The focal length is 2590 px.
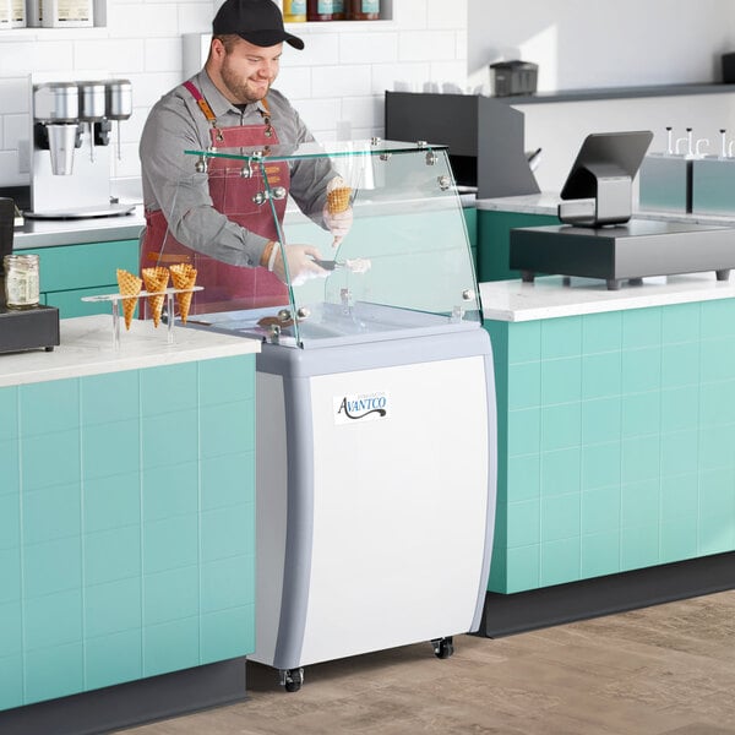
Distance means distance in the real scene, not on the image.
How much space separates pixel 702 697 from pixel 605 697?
0.70 feet

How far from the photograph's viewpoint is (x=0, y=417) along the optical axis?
16.0 ft

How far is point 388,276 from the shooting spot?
5863 millimetres

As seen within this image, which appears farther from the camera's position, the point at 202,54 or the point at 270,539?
the point at 202,54

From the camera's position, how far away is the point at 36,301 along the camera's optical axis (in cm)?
517

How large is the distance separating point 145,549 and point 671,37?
8.50 meters

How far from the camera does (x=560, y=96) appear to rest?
11749 millimetres

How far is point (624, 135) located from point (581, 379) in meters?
0.92

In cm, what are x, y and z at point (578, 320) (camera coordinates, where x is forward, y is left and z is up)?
(629, -51, 11)

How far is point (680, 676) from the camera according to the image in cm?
590

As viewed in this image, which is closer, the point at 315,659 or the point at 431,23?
the point at 315,659

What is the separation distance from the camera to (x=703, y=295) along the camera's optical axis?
663 centimetres

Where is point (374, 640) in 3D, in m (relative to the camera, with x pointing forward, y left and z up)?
(5.85, -0.02, -0.62)

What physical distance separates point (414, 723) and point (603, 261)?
5.12ft

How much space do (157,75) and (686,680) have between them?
405 cm

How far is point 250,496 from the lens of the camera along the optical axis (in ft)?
18.0

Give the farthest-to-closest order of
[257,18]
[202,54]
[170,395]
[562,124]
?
[562,124] → [202,54] → [257,18] → [170,395]

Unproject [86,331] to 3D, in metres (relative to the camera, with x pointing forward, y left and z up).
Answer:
(5.54, 0.60, 0.08)

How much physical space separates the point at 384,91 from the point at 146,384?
16.5 ft

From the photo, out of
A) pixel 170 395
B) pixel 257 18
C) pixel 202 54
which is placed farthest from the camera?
pixel 202 54

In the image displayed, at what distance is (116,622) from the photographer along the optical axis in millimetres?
5233

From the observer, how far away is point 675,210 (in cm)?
823

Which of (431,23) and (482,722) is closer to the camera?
(482,722)
